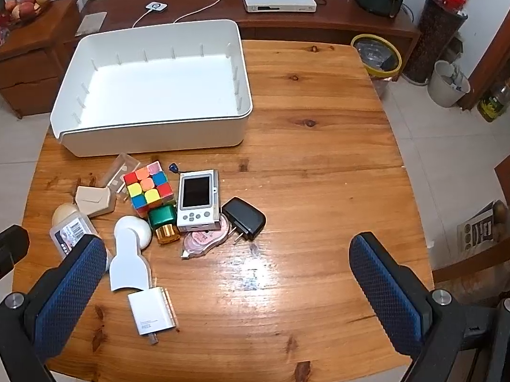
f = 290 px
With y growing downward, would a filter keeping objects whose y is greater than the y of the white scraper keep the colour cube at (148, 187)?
no

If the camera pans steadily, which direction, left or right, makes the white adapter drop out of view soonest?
right

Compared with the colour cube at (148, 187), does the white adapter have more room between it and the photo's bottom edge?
no

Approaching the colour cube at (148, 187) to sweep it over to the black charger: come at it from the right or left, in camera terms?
left

